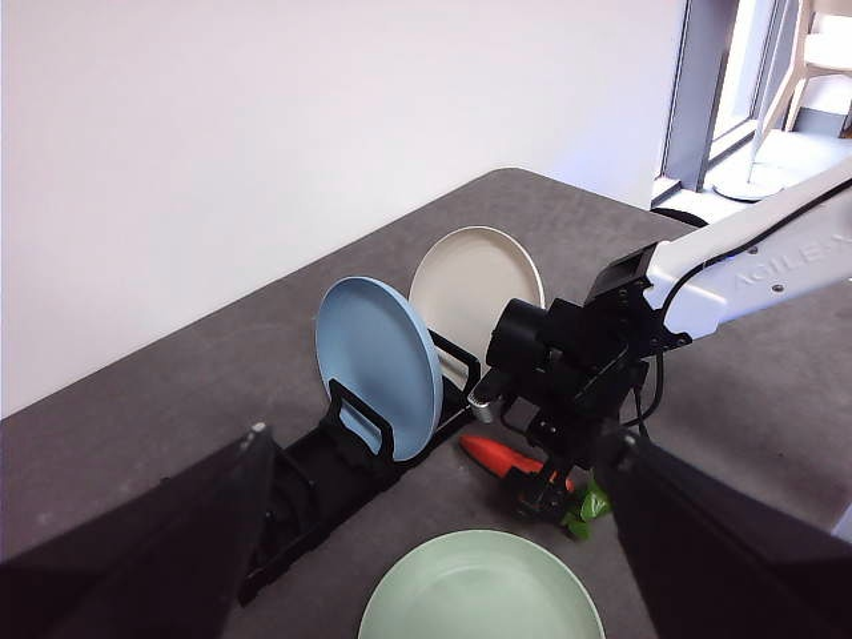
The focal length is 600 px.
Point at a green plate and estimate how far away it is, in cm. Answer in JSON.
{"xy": [471, 585], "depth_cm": 54.5}
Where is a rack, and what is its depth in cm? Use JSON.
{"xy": [326, 473], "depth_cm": 66.0}
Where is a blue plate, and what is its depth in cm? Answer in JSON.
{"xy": [374, 342], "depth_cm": 65.9}
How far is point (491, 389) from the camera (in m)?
0.528
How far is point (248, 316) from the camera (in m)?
0.910
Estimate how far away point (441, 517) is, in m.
0.616
